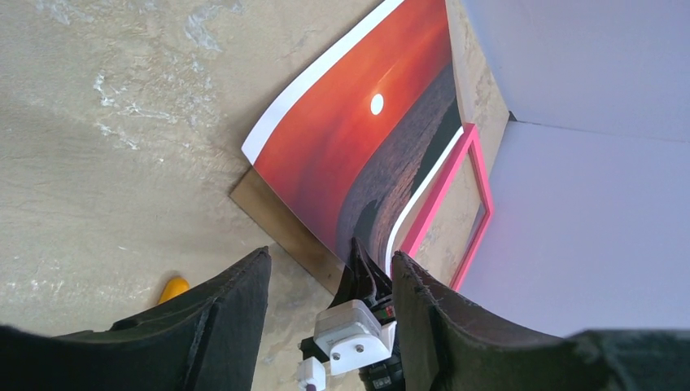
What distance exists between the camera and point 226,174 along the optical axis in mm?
299

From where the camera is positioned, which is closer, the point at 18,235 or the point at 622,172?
the point at 18,235

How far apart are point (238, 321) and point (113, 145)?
0.628 ft

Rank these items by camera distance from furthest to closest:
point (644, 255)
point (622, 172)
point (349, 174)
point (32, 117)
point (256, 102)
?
point (622, 172)
point (644, 255)
point (349, 174)
point (256, 102)
point (32, 117)

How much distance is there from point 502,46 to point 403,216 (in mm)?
366

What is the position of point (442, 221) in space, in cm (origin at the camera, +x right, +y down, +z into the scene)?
(18.2, 4.5, 69.5)

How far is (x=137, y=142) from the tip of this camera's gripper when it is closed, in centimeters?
17.8

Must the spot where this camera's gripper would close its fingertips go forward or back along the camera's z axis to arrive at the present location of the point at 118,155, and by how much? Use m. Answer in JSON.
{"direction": "forward", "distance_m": 0.084}

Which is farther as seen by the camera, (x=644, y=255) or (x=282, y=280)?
(x=644, y=255)

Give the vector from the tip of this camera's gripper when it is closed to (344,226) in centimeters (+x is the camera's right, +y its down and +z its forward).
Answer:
(0.1, 1.0, 28.7)

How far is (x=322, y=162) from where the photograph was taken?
14.83 inches

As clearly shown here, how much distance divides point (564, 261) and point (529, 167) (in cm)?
24.2

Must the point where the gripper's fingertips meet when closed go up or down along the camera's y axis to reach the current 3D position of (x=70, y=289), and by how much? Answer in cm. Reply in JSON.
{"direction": "down", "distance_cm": 3.6}

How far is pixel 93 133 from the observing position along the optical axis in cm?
21.8

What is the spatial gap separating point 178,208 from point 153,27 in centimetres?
13.0

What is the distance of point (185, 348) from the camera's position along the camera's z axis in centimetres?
6.9

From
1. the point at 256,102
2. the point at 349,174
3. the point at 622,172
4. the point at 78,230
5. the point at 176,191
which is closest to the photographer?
the point at 78,230

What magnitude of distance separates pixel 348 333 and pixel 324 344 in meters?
0.02

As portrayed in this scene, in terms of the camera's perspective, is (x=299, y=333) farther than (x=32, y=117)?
Yes

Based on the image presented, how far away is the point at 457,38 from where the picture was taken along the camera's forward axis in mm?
558

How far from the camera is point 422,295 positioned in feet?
0.31

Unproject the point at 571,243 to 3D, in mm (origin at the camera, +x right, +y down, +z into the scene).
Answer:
(503, 101, 789)

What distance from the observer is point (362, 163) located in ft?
1.43

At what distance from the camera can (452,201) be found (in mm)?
711

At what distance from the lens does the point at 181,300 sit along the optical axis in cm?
8.8

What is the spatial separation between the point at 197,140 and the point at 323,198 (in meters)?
0.16

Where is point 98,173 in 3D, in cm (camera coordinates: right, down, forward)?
(-16.5, -1.7, 22.6)
